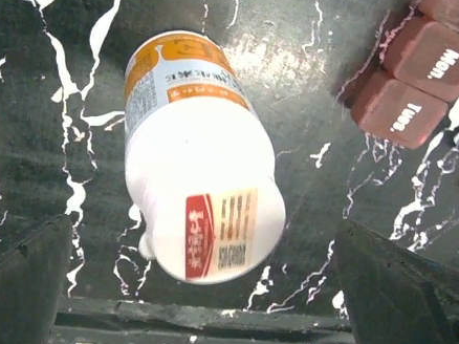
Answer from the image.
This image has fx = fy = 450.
Which direction, left or right, would you tug the container at <433, 60> to get it nearer the middle of the image?
left
If the frame stays fixed, which way must the picture move to put the container at <433, 60> in the centre, left or right?
left
